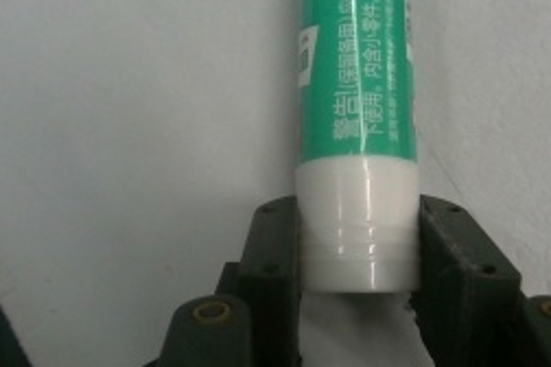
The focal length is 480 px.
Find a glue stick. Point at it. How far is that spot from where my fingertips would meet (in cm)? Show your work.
Where the fingertips would meet: at (351, 236), depth ≈ 11.2 cm
Glue stick: at (357, 167), depth ≈ 7.7 cm
Ahead = object depth − fingertip depth = 7.7 − 11.2 = -3.5 cm
Right of the fingertips ≈ -0.2 cm
Down from the fingertips ≈ -1.3 cm
Straight-line distance = √(ahead² + right² + down²) = √((-3.5)² + (-0.2)² + (-1.3)²) = 3.7 cm
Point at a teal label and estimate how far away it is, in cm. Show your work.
Position in the image: (355, 49)
Opposite edges: (299, 55), (409, 51)
Apparent span = √((409 − 299)² + (55 − 51)²) = 110 px
Real span ≈ 1.9 cm
Distance = focal length × real span ÷ apparent span = 480 × 1.9 ÷ 110 = 8.3 cm
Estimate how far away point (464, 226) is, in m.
0.080
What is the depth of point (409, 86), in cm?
8.3
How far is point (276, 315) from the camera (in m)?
0.069
